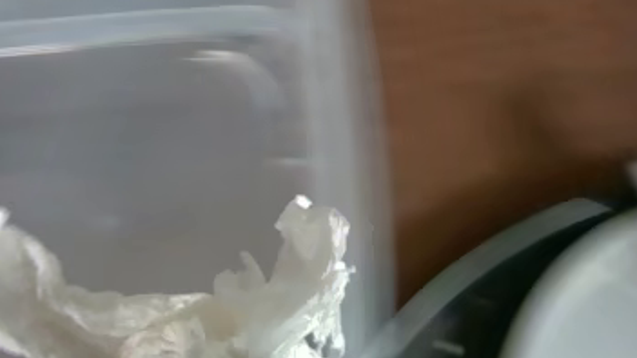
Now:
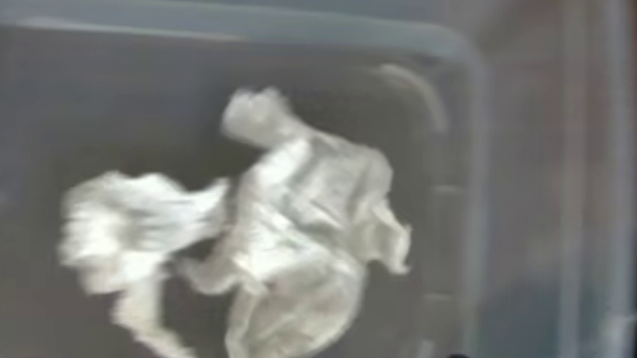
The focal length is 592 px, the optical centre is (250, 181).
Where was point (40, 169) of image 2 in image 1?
out of view
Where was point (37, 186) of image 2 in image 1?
out of view
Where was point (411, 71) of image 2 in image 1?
[239, 55]
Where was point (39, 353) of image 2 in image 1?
out of view
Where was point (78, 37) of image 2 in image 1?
out of view
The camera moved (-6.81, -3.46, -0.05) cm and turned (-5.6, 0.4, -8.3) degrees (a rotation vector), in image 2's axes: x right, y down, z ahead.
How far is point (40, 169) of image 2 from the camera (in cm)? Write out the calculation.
In image 1: out of view, so can't triangulate
Depth by eye ≈ 26.7 cm
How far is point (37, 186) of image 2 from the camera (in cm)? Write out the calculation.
In image 1: out of view, so can't triangulate
Depth by eye ≈ 26.7 cm
